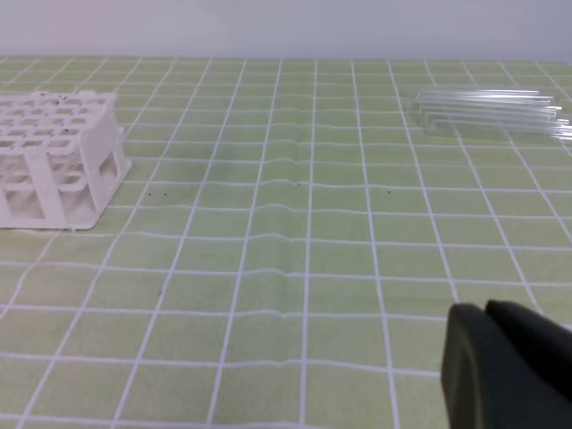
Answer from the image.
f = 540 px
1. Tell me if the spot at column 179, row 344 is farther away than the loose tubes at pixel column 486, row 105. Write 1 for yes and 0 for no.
0
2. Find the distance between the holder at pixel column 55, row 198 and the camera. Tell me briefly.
About 0.390 m from the camera.
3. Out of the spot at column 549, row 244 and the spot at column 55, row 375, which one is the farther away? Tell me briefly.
the spot at column 549, row 244
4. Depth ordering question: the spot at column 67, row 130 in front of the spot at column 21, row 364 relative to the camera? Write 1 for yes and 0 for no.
0
